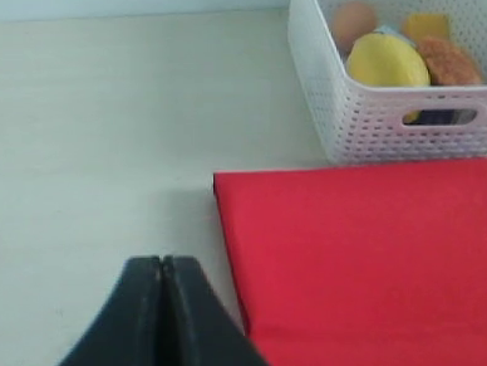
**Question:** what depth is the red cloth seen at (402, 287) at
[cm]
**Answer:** In camera coordinates, the red cloth seen at (402, 287) has a depth of 39.7 centimeters.

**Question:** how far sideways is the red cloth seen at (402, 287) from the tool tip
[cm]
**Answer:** Centering the tool tip on the red cloth seen at (402, 287) calls for a sideways translation of 15.2 centimeters right.

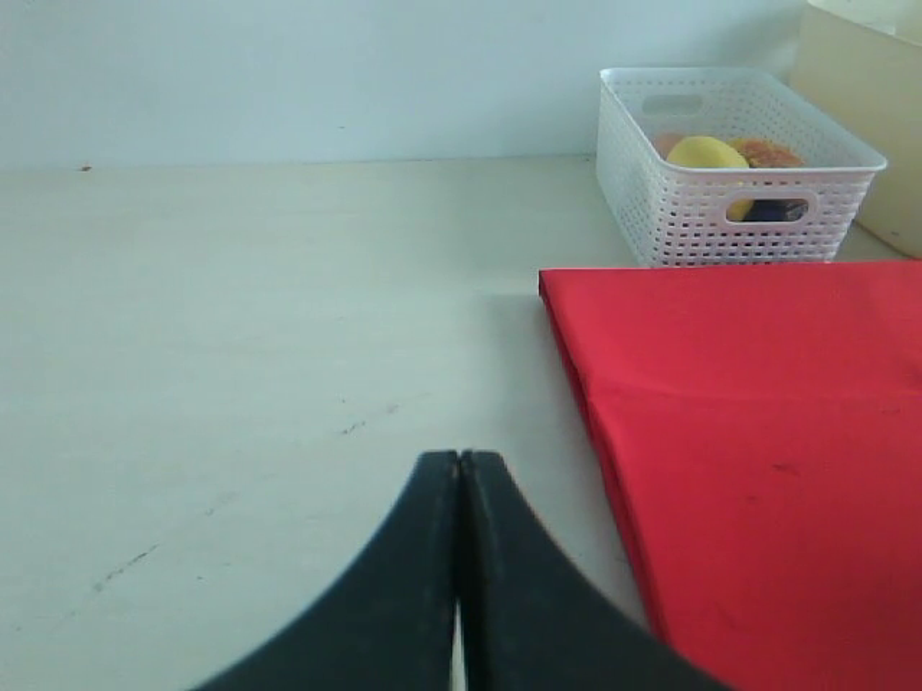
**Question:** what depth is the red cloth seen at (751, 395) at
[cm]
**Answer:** In camera coordinates, the red cloth seen at (751, 395) has a depth of 37.8 centimeters.

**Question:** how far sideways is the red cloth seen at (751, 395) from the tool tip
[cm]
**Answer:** Centering the tool tip on the red cloth seen at (751, 395) calls for a sideways translation of 15.3 centimeters right.

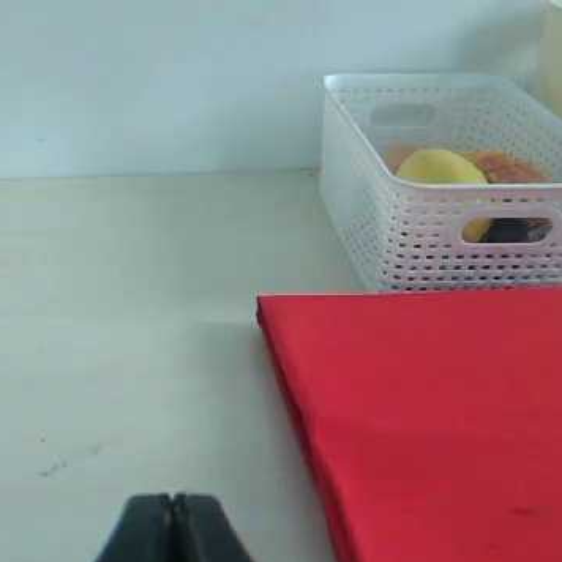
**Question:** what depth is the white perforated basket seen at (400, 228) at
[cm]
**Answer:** In camera coordinates, the white perforated basket seen at (400, 228) has a depth of 46.3 centimeters.

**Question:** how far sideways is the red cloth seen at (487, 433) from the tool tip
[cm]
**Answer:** Centering the tool tip on the red cloth seen at (487, 433) calls for a sideways translation of 15.1 centimeters right.

